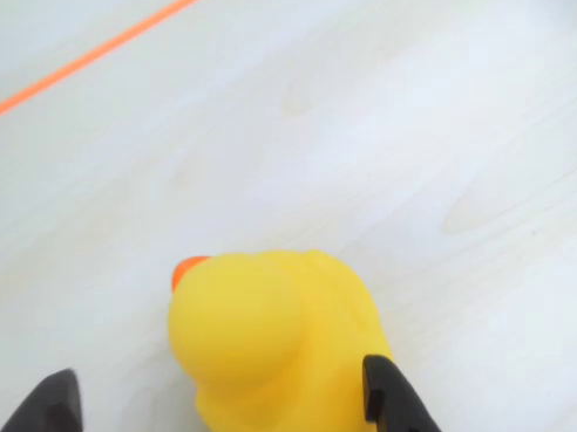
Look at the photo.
* **viewer distance to the surface at (537, 384) (cm):** 12.2
* **the surface at (430, 246) depth (cm):** 15.4
* **distance camera to the surface at (525, 264) (cm):** 14.4
* **straight-line distance the surface at (525, 264) to the surface at (446, 340) (cm):** 4.1
